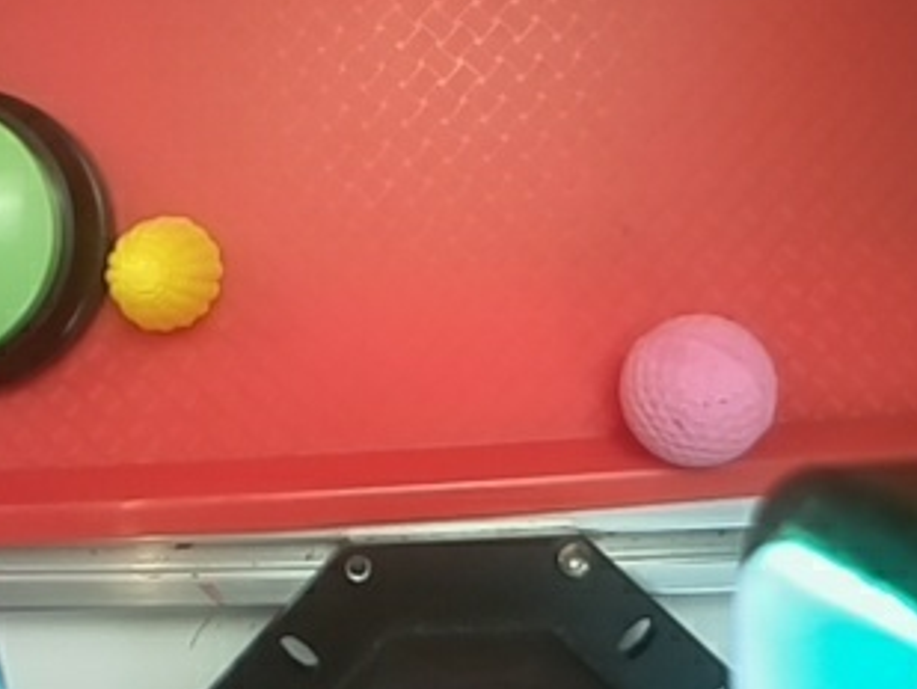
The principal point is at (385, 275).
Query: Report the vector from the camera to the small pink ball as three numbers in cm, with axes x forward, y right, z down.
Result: (26.2, 8.4, 3.0)
